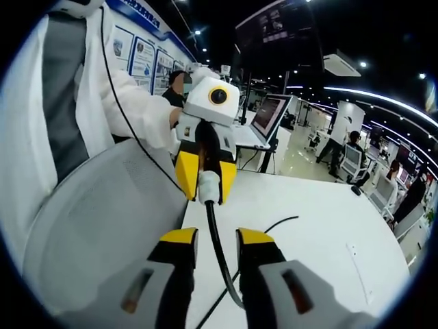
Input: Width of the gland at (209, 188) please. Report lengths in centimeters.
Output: My estimate is 2 centimetres.
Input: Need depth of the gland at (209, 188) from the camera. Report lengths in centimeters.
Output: Somewhere near 14 centimetres.
